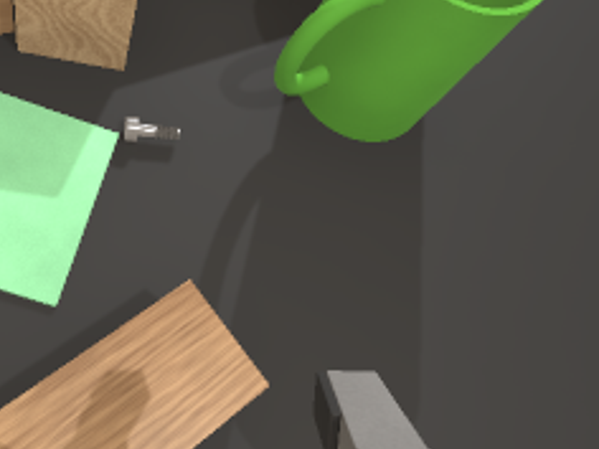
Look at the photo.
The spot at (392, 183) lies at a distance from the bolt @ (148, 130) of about 13cm.
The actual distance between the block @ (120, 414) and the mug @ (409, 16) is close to 19cm.
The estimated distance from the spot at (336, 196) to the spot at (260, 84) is 7cm.
